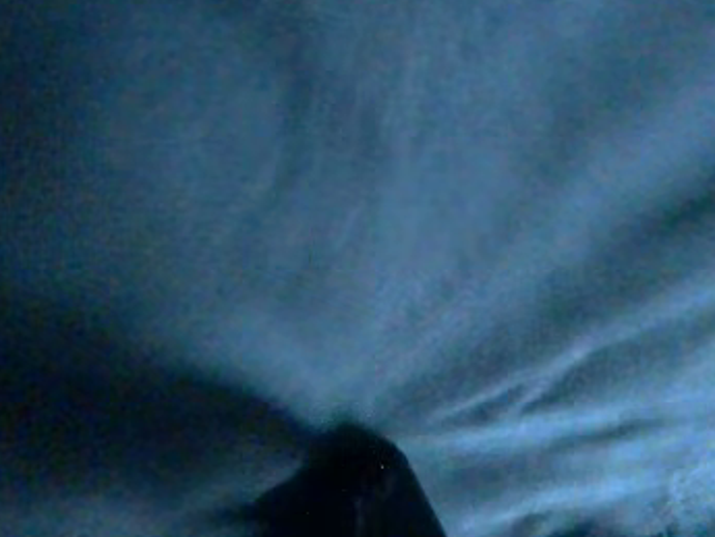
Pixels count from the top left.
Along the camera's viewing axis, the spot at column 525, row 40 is 7.8 centimeters out.
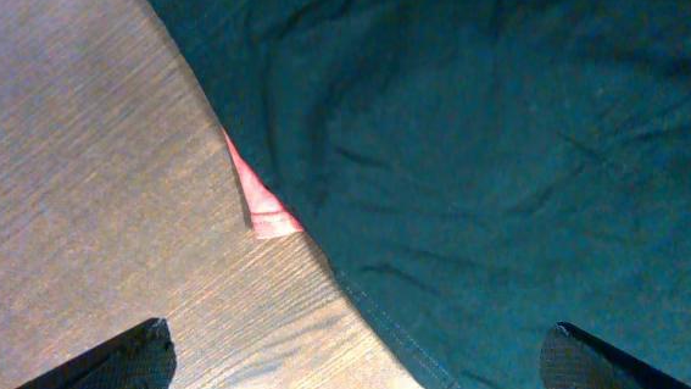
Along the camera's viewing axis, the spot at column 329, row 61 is 22.6 centimeters out.
